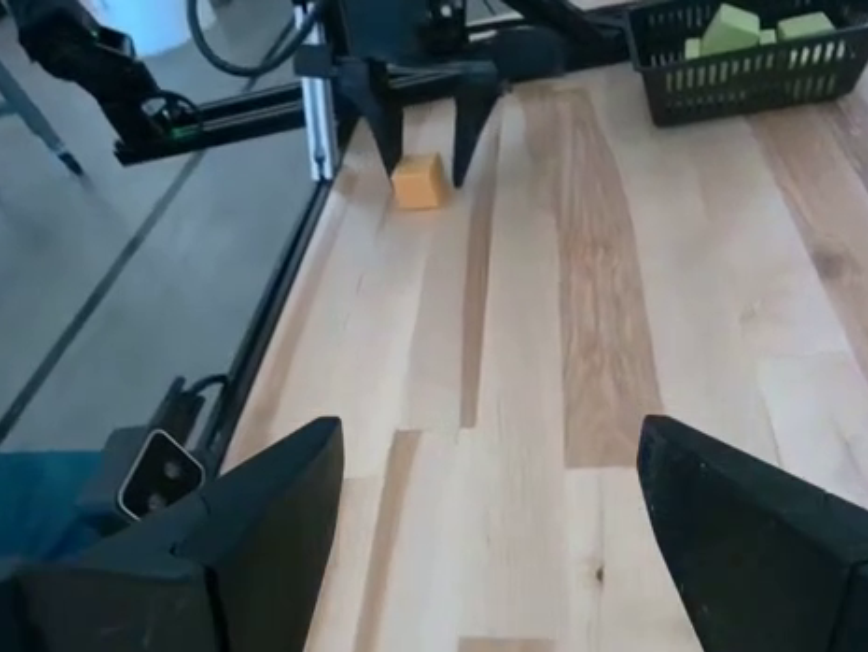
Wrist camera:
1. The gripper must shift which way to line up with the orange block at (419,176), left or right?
Left!
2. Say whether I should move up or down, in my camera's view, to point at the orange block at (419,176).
Up from the camera's view.
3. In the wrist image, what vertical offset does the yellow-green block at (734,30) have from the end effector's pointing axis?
That's 112 mm up, gripper frame.
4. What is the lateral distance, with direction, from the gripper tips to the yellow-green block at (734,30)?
Approximately 196 mm to the right.
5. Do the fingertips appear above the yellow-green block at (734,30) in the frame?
No.
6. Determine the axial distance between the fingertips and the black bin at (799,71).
336 mm forward.
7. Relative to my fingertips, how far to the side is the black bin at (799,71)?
227 mm to the right, approximately.
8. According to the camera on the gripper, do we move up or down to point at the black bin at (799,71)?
Shift up.
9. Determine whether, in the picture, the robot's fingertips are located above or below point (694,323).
The robot's fingertips appear below point (694,323) in the picture.
